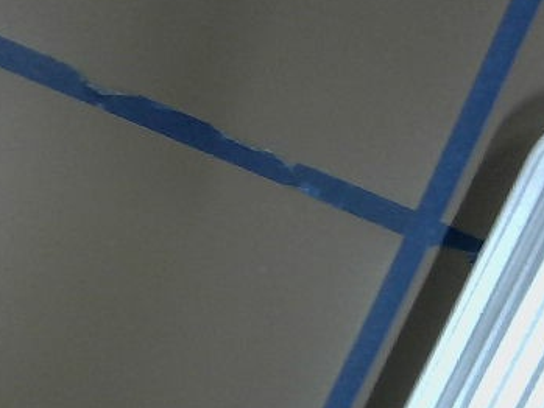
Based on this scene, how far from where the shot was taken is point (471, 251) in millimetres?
260

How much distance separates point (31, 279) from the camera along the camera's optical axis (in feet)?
0.858

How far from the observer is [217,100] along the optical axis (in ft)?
0.824

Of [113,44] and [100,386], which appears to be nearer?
[113,44]

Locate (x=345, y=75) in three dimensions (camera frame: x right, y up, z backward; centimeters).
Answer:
(2.5, 4.4, -25.0)

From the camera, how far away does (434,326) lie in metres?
0.264

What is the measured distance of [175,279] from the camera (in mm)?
261

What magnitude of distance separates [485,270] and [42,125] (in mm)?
165

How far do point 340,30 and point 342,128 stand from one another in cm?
3.3

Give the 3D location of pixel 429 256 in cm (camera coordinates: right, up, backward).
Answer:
(5.7, -1.9, -26.0)

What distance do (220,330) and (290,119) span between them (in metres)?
0.082

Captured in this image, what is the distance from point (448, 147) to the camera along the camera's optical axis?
254mm

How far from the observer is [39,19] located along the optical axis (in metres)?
0.247

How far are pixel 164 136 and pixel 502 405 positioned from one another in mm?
160

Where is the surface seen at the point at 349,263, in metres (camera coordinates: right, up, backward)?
(0.028, -0.022, -0.261)

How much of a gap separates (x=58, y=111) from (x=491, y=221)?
0.158m

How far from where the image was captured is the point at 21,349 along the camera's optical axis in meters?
0.266

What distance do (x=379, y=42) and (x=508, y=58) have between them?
0.147 ft

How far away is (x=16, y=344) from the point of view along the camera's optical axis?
0.266 meters
